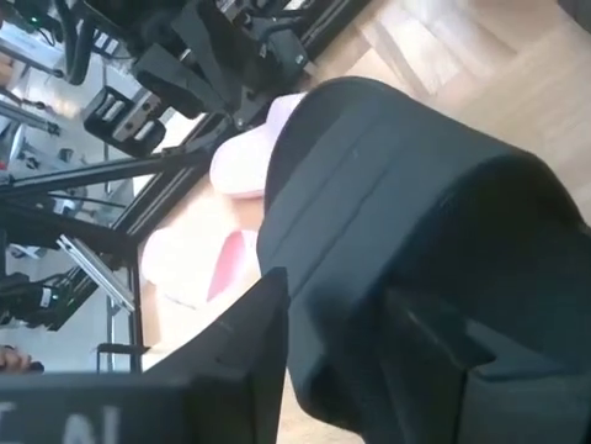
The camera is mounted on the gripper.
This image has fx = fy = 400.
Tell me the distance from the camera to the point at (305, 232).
127 millimeters

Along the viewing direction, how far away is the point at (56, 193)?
535 millimeters

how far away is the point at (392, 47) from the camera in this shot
402 millimeters

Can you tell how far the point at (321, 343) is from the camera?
101 millimeters

